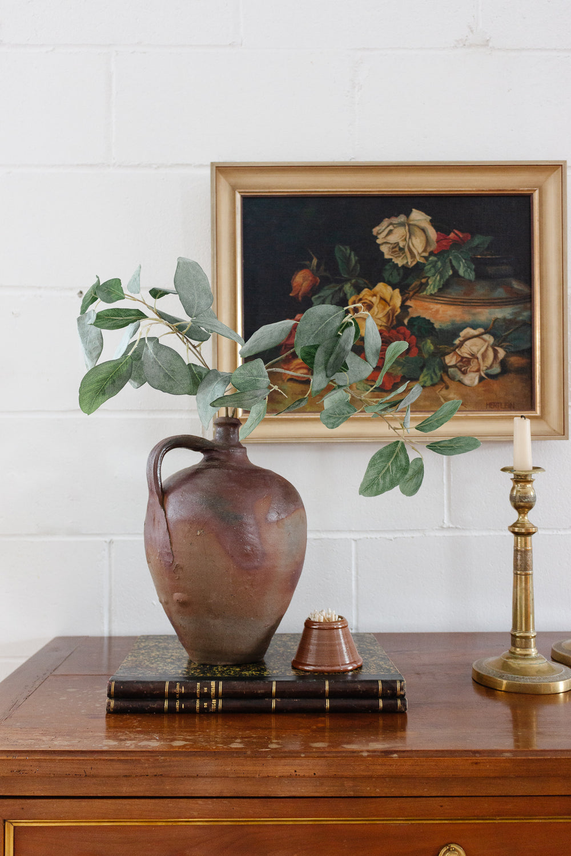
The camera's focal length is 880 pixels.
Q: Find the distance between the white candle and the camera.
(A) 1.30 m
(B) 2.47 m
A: (A) 1.30 m
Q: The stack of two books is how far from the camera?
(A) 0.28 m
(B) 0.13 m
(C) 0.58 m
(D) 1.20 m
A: (D) 1.20 m
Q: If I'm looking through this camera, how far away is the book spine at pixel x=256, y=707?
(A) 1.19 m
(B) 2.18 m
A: (A) 1.19 m
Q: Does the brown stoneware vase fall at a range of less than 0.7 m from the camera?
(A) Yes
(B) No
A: (B) No
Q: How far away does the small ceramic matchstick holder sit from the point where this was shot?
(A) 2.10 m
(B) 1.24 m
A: (B) 1.24 m
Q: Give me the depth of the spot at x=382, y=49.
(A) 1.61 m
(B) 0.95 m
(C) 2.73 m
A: (A) 1.61 m
